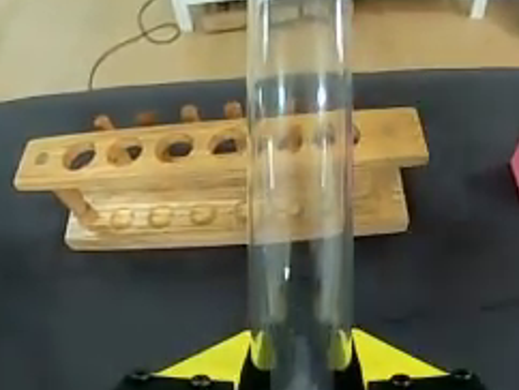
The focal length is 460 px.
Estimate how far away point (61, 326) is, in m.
0.262
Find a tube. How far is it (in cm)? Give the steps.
Position in the image: (303, 3)
Endpoints: (249, 270), (350, 269)
Apparent size = sqrt((350 - 249)^2 + (270 - 269)^2) = 101 px
True size ≈ 2.2 cm
Distance from the camera = focal length * true size / apparent size = 460 * 2.2 / 101 = 10.0 cm
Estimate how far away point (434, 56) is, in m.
1.516
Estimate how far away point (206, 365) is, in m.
0.090
